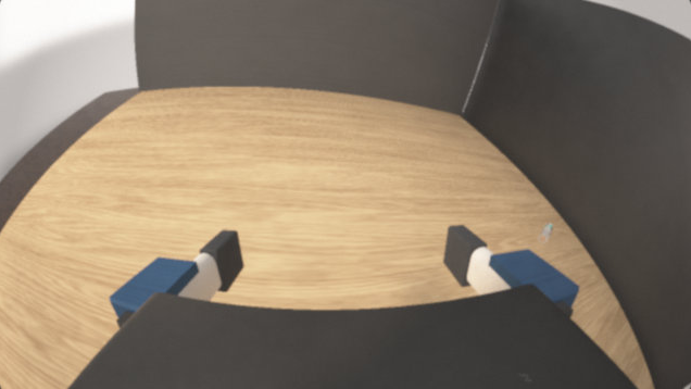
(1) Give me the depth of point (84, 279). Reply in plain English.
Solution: The range from the camera to point (84, 279) is 15.3 centimeters.
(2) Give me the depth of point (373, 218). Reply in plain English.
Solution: The range from the camera to point (373, 218) is 32.7 centimeters.
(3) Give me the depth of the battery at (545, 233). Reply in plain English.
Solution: The range from the camera to the battery at (545, 233) is 34.5 centimeters.
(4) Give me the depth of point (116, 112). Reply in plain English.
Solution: The range from the camera to point (116, 112) is 46.1 centimeters.
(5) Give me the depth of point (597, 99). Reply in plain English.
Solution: The range from the camera to point (597, 99) is 33.0 centimeters.
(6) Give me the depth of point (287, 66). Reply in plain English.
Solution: The range from the camera to point (287, 66) is 67.2 centimeters.
